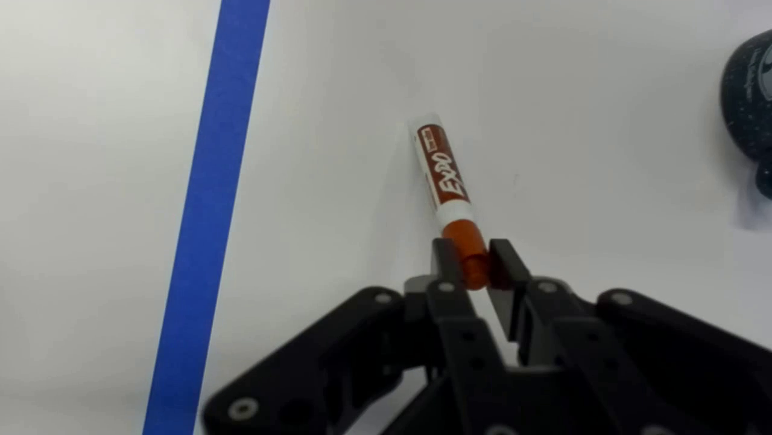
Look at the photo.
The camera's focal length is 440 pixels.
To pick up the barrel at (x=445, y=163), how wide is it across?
16 mm.

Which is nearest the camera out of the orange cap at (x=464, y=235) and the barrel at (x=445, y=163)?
The orange cap.

